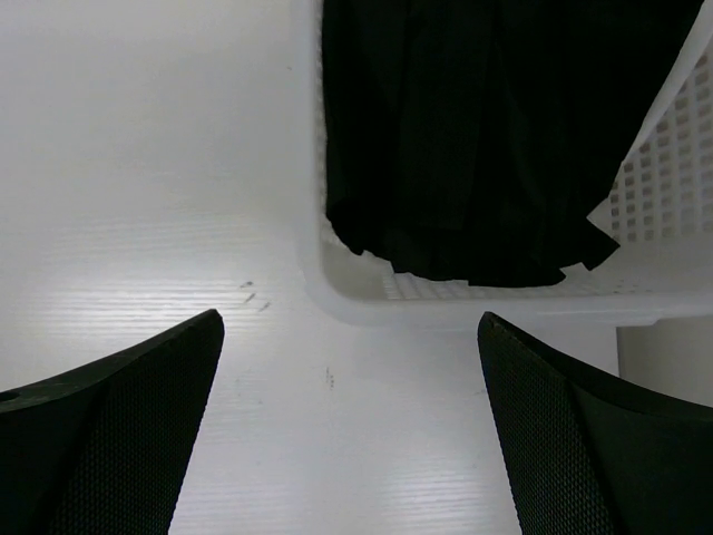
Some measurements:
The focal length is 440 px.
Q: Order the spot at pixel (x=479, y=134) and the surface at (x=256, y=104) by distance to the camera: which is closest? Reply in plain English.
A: Looks like the spot at pixel (x=479, y=134).
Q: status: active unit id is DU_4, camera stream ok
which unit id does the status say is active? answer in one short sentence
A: the active unit id is DU_4.
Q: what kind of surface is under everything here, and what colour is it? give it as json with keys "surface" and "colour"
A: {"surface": "table", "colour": "white"}
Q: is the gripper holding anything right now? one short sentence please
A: no, the gripper's jaws are open and not holding anything.
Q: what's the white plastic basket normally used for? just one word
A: storage
